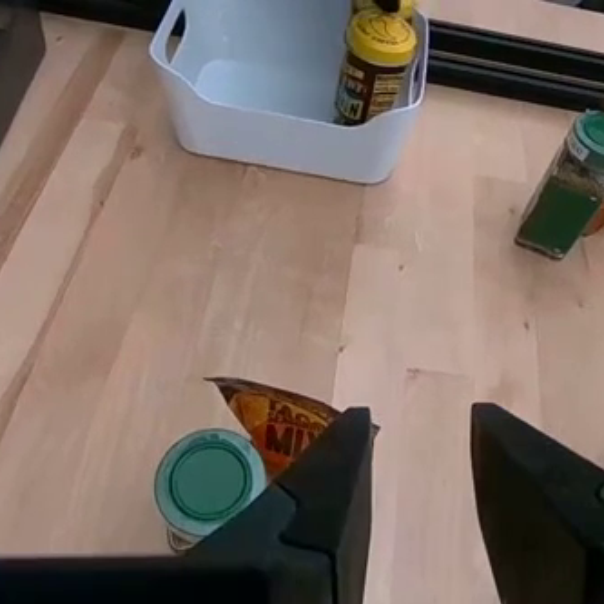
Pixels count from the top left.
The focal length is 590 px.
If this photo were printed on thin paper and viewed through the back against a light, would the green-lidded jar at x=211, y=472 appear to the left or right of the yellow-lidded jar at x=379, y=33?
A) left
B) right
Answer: B
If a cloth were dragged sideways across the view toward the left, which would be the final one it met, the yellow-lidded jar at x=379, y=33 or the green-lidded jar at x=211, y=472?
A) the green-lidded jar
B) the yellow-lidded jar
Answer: A
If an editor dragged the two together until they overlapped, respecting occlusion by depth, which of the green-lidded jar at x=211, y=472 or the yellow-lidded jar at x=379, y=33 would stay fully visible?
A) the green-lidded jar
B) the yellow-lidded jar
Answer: A
